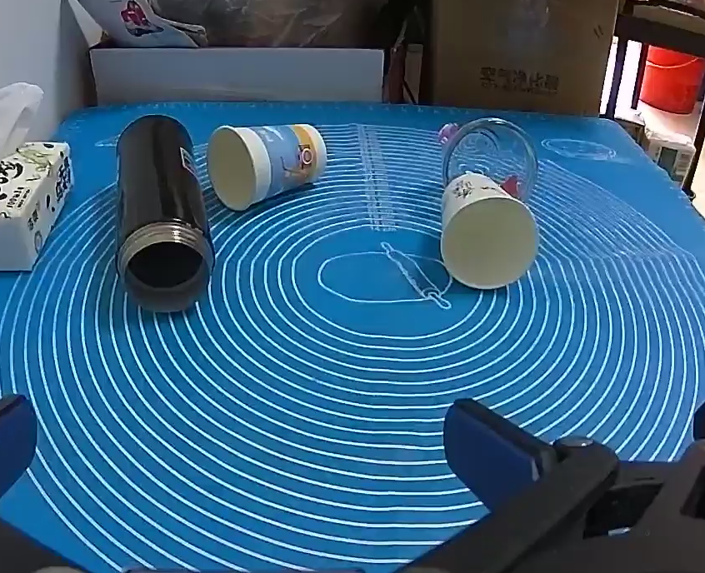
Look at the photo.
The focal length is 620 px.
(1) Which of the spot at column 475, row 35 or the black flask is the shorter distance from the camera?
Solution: black flask
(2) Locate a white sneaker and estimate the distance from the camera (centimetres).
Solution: no white sneaker visible
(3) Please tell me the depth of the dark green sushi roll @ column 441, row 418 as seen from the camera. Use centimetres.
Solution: not in frame
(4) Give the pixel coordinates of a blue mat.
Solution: column 326, row 377
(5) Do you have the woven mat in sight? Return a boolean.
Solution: false
